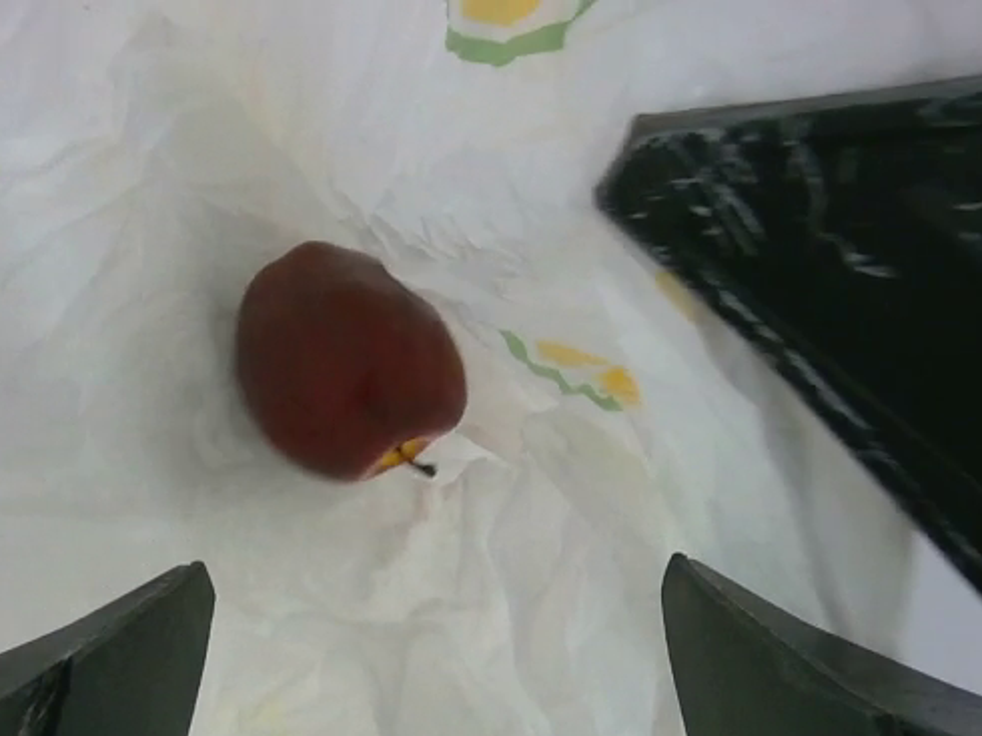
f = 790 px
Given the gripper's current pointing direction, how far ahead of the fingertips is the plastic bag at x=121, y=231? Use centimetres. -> Roughly 16.0 cm ahead of the tips.
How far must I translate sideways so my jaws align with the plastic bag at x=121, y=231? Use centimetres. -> Probably 11.0 cm to the left.
